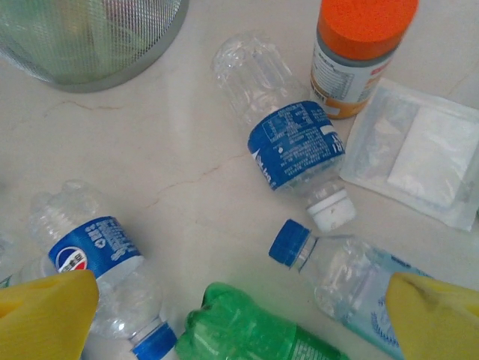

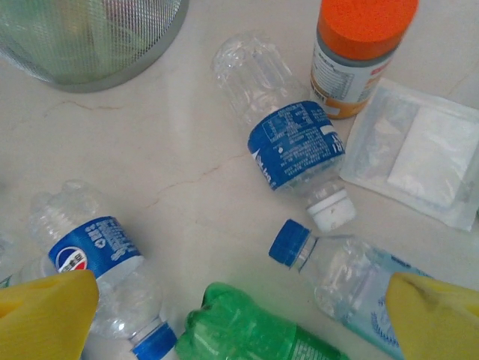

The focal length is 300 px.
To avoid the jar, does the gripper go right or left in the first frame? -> left
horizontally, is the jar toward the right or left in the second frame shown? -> right
